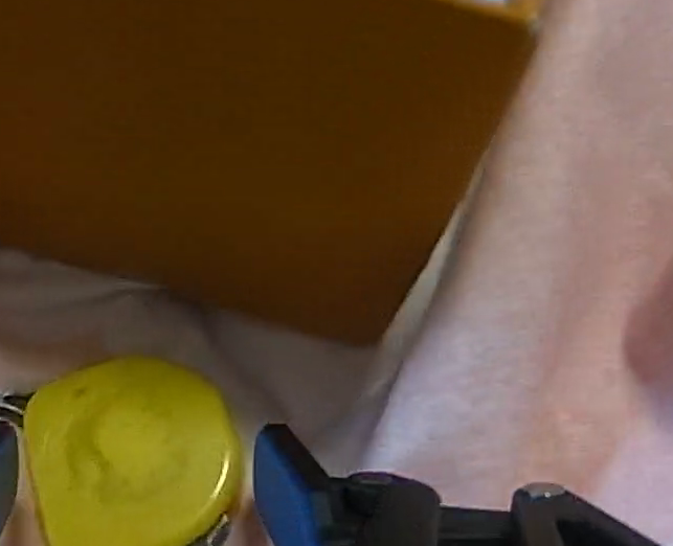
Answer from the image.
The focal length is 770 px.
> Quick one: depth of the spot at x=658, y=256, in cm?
I'd say 16.5 centimeters.
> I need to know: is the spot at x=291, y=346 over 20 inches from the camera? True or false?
False.
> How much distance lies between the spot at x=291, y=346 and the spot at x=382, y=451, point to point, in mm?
Looks like 60 millimeters.
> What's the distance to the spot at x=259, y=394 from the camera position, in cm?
Estimated at 19.9 centimeters.
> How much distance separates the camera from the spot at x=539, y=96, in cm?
It's about 16.5 centimeters away.
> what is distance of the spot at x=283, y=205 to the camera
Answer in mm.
Maybe 161 millimeters.
